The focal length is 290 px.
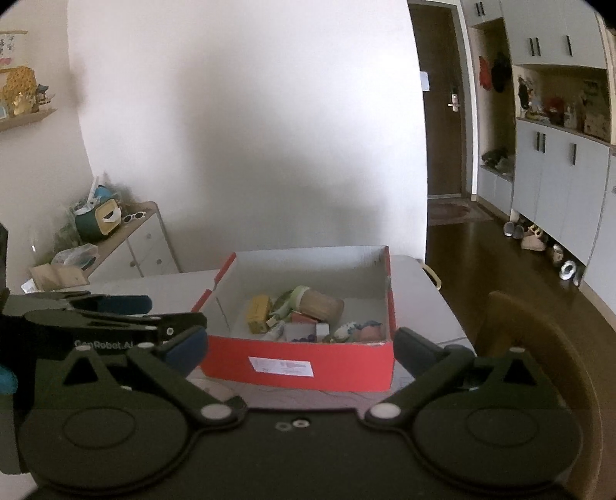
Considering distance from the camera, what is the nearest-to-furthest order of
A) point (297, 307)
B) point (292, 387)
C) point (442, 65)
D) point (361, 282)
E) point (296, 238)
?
point (292, 387), point (297, 307), point (361, 282), point (296, 238), point (442, 65)

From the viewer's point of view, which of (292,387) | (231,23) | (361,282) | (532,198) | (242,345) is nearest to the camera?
(242,345)

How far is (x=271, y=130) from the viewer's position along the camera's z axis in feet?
3.494

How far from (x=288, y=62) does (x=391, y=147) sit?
0.549m

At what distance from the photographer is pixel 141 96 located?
95.6 cm

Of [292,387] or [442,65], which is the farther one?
[442,65]

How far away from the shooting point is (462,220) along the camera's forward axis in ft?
7.312

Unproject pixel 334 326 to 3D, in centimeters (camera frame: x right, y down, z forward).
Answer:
(5.0, 10.2, 44.5)

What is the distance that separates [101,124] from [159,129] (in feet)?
1.139

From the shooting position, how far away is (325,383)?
0.338 meters

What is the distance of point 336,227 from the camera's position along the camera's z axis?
1.289 meters

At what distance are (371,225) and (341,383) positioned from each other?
1.037 meters

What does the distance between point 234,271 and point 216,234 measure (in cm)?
87.4

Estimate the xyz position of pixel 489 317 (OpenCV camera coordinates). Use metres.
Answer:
(0.341, 0.102, 0.436)

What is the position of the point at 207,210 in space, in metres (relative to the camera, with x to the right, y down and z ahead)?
(-0.433, -0.237, 1.247)

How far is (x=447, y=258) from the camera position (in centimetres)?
181.9

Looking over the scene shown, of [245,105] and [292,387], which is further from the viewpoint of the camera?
[245,105]

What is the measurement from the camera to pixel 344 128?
1.057 metres

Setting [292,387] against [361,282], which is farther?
[361,282]

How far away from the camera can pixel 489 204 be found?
7.509 feet

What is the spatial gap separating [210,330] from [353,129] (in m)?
0.975

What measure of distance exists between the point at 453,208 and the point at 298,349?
2.655 m

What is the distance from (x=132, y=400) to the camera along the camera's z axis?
5.7 centimetres
